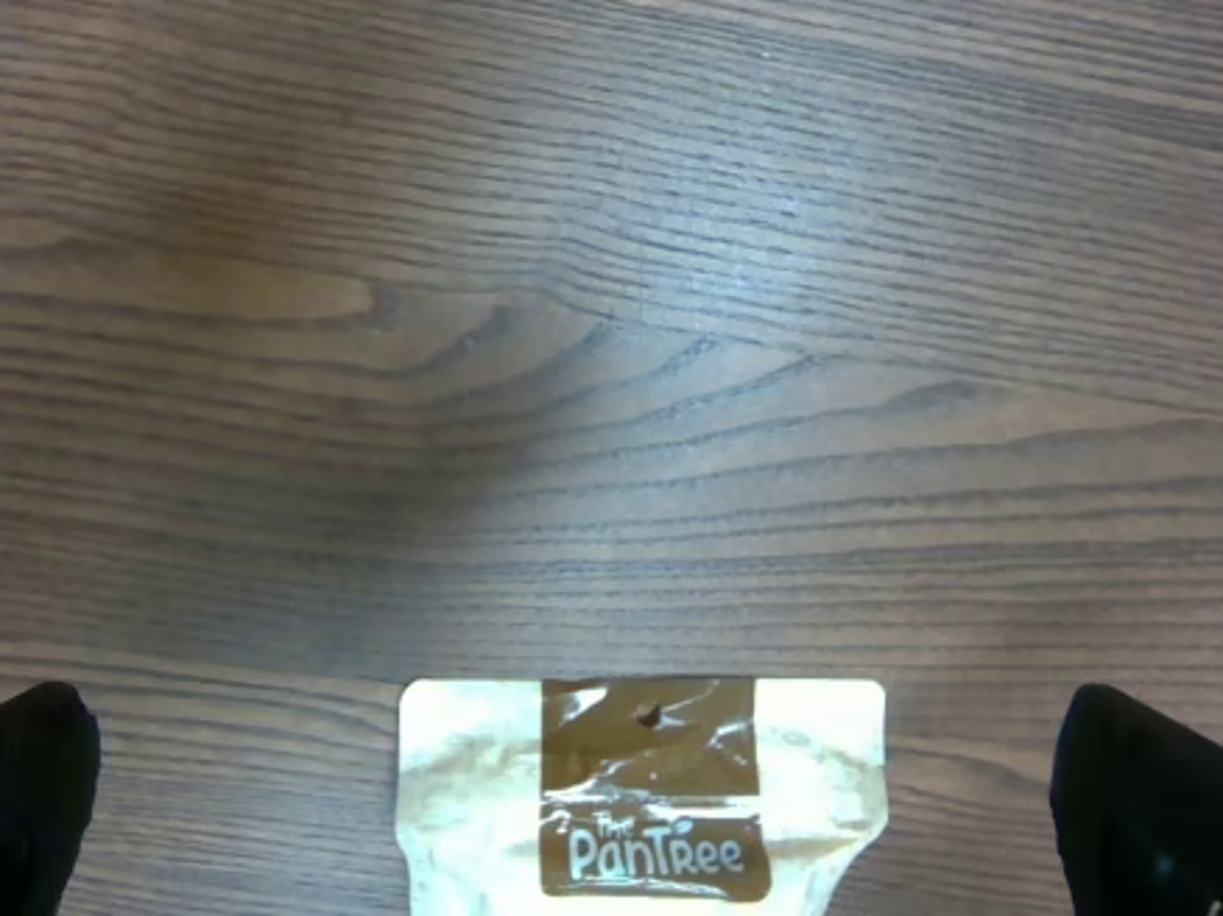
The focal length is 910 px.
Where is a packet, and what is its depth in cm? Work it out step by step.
Pixel: (604, 794)
Edges: (397, 797), (883, 797)
Apparent size = 883 - 397 = 486 px
Real size ≈ 15.8 cm
Depth = focal length × real size / apparent size = 910 × 15.8 / 486 = 29.6 cm
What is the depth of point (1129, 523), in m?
0.294
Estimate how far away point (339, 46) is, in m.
0.250
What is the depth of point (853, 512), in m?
0.286
